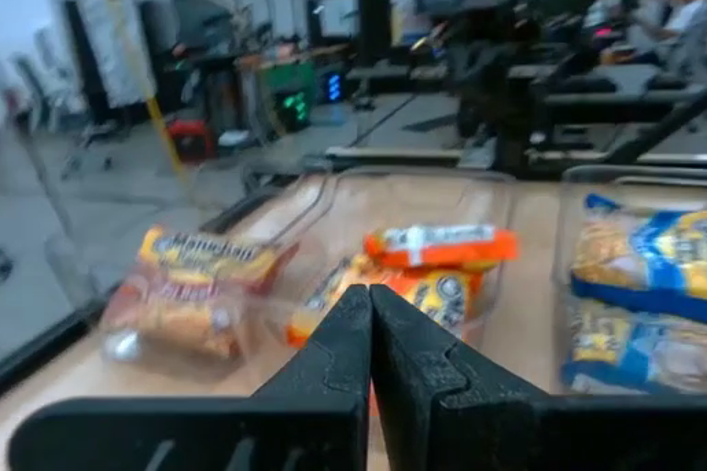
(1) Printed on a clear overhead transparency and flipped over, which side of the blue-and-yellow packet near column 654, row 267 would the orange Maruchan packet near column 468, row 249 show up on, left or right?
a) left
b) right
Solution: b
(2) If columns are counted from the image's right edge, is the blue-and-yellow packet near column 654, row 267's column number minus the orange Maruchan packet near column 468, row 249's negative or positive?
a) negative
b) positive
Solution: a
